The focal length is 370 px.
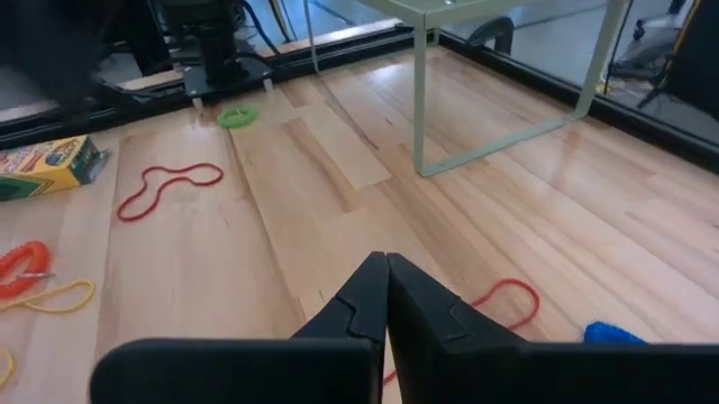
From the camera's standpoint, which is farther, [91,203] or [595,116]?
[595,116]

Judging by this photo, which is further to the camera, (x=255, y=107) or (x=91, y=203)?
(x=255, y=107)

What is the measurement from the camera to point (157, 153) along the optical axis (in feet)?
1.478

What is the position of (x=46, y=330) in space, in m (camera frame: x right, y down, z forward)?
(-0.232, 0.095, 0.270)

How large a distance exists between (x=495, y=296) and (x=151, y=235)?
12.01 inches

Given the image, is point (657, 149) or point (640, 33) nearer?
point (657, 149)

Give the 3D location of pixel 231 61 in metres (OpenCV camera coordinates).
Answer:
(-0.184, -0.212, 0.535)

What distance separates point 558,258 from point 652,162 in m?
0.174

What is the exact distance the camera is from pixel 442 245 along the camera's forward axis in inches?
11.73

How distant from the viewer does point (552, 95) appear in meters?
0.462

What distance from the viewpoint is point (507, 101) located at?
46.8cm

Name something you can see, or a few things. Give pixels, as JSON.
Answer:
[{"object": "red band", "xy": [507, 303]}]

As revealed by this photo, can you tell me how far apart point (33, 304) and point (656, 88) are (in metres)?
2.627

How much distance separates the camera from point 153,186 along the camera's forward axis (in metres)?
0.397

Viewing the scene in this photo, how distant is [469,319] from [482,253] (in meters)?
0.237

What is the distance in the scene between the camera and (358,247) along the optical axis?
0.997 feet

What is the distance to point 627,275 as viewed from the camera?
10.24 inches

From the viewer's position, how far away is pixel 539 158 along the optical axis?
0.373 metres
